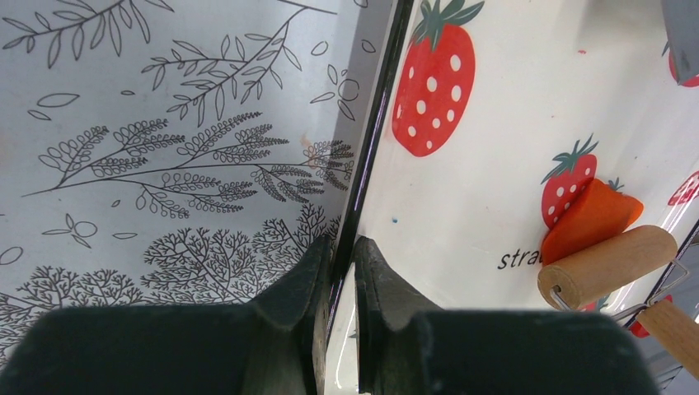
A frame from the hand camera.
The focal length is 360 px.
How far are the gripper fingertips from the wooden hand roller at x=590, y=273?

17.2 cm

